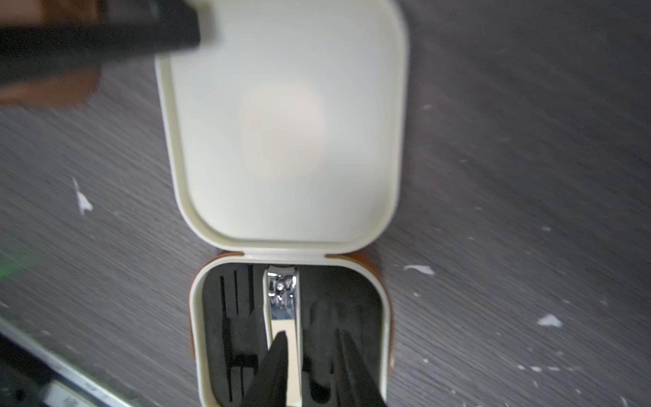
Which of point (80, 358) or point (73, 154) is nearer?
point (73, 154)

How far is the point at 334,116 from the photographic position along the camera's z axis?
0.11 meters

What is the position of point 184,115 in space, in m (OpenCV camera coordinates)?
(-0.070, -0.040, 0.115)

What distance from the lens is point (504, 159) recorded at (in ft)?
0.39

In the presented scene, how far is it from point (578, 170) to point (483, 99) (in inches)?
2.24

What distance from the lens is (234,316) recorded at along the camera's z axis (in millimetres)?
132

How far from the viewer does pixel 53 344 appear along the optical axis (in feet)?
0.52

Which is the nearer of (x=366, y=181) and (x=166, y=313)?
(x=366, y=181)

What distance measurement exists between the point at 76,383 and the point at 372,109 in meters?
0.26

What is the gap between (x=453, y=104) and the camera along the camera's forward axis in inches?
4.54

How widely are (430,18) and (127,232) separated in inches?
7.65

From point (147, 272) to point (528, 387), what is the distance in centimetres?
23.5

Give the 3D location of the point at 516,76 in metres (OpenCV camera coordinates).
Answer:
(0.090, -0.055, 0.112)

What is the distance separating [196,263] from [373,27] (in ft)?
0.49

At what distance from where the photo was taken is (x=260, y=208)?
0.12 metres

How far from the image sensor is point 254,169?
0.383 feet

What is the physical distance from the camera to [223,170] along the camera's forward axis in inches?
4.70

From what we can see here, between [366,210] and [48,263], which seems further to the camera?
[48,263]

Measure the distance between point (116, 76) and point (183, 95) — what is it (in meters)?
0.04

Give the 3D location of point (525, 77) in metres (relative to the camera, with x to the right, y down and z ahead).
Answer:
(0.093, -0.055, 0.112)

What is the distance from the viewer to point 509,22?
4.30 inches
